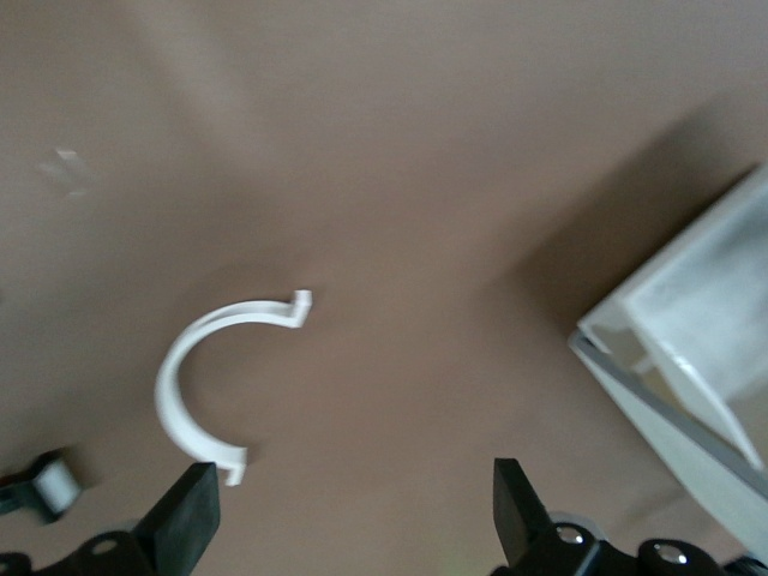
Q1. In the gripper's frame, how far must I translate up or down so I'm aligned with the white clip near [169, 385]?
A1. 37 mm down

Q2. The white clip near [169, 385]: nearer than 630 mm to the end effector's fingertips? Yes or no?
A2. yes

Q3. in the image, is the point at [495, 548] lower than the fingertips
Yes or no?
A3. yes

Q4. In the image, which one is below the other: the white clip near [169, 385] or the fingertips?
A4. the fingertips

